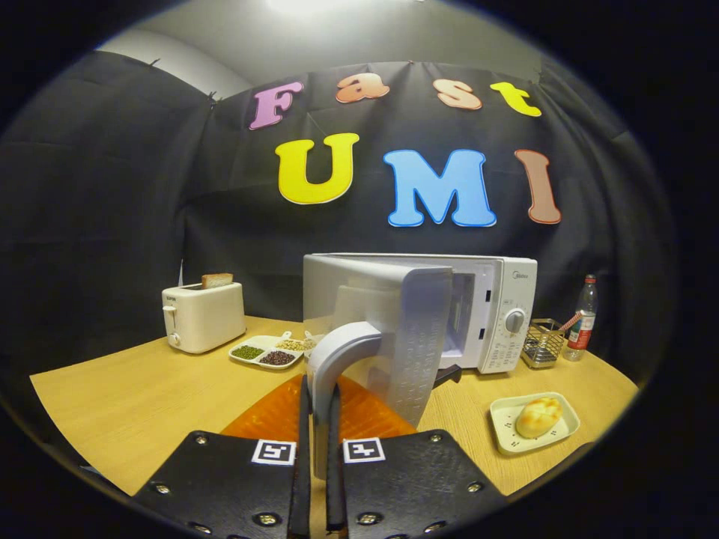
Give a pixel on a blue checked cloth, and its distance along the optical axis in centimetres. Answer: This photo doesn't show any blue checked cloth.
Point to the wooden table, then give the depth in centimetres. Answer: (132, 388), 23.7 cm
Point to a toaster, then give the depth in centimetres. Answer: (203, 318), 45.2 cm
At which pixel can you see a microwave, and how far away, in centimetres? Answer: (499, 307), 35.4 cm
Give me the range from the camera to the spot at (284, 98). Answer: I'd estimate 81.1 cm.
